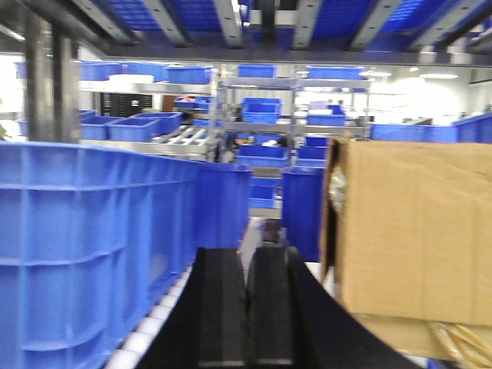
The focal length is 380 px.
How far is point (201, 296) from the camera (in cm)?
9.0
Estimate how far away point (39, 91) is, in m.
0.920
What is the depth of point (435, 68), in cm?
101.4
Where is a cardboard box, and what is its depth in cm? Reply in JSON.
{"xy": [411, 239], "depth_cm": 35.3}
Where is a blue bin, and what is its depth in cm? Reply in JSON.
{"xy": [85, 246], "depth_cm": 28.2}
